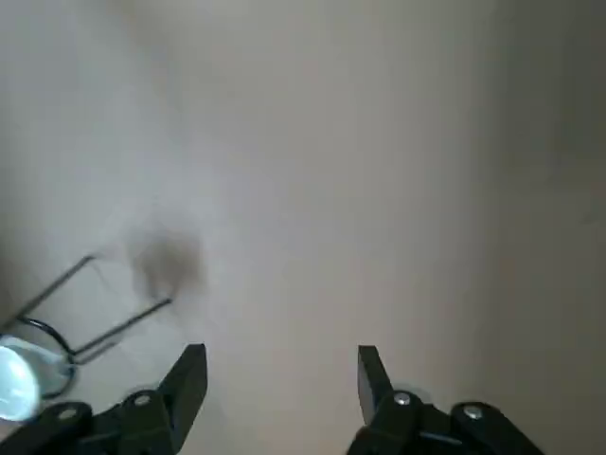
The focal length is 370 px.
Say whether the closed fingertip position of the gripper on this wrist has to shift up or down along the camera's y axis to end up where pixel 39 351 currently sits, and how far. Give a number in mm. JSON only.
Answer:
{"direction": "down", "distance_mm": 48}

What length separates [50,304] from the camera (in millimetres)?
469

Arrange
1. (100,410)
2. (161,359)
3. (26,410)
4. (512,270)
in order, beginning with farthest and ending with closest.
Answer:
(100,410) > (161,359) > (512,270) > (26,410)

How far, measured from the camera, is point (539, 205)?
0.345 meters

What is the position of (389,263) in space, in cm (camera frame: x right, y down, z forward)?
(8.9, 3.5, 38.3)

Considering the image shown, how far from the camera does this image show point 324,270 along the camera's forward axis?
1.301 ft

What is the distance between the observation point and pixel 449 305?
38.4 cm

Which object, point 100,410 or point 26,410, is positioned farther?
point 100,410

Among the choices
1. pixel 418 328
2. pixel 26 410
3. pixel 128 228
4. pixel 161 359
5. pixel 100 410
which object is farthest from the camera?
pixel 100 410

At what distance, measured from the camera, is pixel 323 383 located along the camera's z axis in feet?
1.420

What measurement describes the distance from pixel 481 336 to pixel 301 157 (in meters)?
0.266

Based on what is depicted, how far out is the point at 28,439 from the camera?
0.087 metres

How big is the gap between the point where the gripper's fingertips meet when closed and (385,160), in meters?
0.251

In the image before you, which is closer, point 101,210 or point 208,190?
point 208,190

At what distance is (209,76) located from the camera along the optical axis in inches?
14.33

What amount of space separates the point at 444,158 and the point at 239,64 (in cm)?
21.8

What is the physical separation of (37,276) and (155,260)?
0.171 metres

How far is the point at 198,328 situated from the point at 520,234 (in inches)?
14.48

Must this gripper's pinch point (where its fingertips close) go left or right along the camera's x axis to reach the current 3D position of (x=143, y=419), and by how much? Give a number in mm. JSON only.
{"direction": "left", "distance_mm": 33}

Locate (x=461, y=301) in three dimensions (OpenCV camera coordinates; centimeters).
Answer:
(16.4, 7.6, 38.0)

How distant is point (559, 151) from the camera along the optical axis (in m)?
0.330

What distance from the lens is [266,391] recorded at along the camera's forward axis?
449 millimetres

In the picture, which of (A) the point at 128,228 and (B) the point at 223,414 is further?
(B) the point at 223,414

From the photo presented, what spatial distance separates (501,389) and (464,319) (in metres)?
0.093

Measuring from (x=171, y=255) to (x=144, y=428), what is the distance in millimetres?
356

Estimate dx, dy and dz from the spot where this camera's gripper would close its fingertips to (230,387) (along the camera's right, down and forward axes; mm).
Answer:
(-84, 143, 301)

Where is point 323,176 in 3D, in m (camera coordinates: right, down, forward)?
(0.019, -0.053, 0.371)
